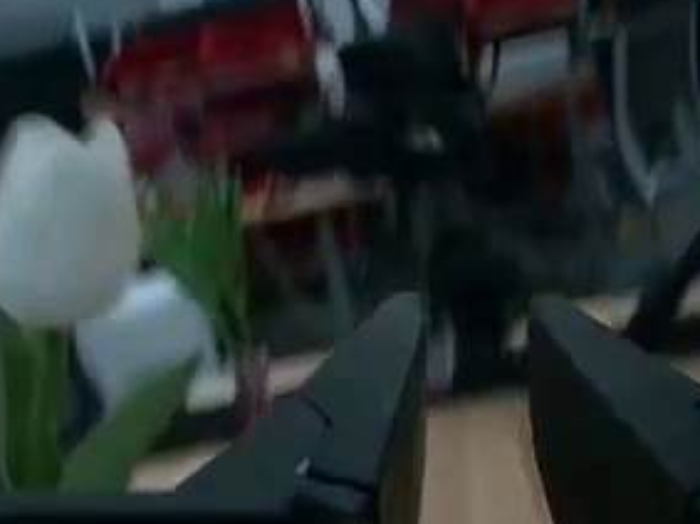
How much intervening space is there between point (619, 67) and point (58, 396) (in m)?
3.231

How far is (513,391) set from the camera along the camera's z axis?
0.754 meters

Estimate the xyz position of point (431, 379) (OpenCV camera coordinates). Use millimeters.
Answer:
(79, 111, 772)

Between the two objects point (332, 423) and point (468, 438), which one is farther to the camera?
point (468, 438)

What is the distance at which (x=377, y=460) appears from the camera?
0.211ft

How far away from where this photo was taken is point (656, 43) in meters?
3.098

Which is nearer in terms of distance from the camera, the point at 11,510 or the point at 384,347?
the point at 11,510

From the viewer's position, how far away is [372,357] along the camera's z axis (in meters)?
0.085

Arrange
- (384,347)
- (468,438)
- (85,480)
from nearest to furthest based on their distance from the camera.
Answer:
(384,347) → (85,480) → (468,438)

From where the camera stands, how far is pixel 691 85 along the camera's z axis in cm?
310.7

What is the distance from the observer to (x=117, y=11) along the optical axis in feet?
12.782

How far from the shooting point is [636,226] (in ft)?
10.280

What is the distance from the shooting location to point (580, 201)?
10.294 ft

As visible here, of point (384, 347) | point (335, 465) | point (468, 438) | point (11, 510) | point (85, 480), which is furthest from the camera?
point (468, 438)

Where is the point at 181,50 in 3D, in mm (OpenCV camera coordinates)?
(-751, -956, 3620)

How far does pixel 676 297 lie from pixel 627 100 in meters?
2.617

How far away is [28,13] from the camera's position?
3.902 metres

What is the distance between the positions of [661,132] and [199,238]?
2967mm

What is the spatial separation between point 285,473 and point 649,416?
0.032m

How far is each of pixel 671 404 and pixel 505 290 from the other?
682 millimetres

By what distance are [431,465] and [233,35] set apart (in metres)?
3.205

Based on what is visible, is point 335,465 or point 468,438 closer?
point 335,465

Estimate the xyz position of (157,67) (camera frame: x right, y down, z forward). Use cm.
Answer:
(-86.2, -87.9, 363.5)
